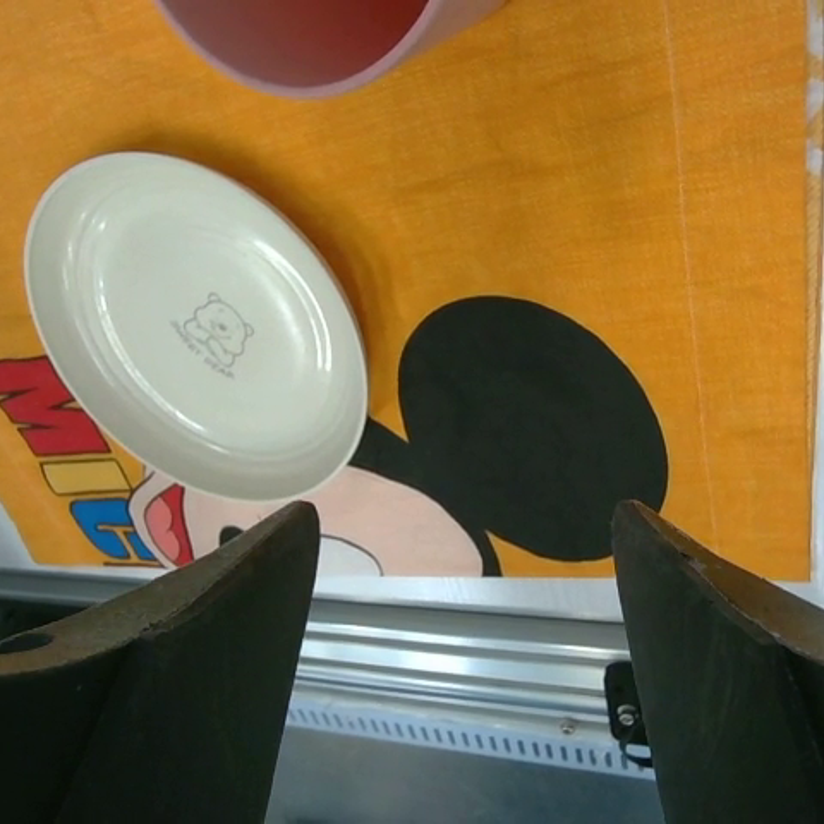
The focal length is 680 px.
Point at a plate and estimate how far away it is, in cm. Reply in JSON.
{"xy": [196, 325], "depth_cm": 36.8}
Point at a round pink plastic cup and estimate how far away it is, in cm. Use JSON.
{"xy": [284, 47], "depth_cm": 17.8}
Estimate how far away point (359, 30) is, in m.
0.214
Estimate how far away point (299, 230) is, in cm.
30.2
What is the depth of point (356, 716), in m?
0.533
